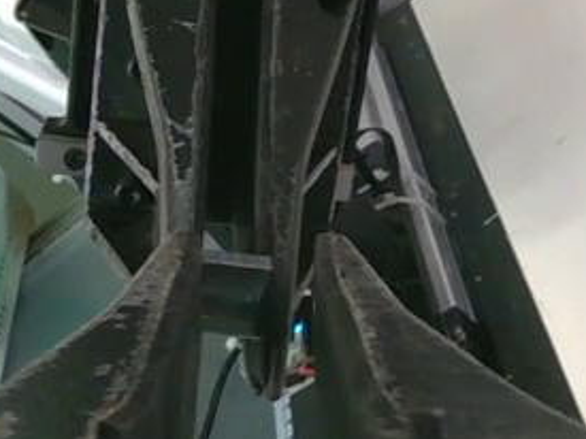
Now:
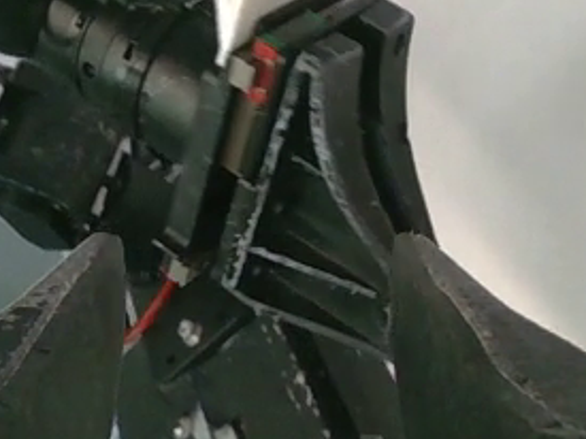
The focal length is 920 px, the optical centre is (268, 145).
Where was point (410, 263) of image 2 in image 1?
on the gripper
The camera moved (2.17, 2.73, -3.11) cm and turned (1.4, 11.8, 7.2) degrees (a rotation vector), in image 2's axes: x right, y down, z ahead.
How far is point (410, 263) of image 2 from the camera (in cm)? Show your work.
Match in image 1: it moves with the camera, so can't triangulate
Estimated depth ~ 13.0 cm
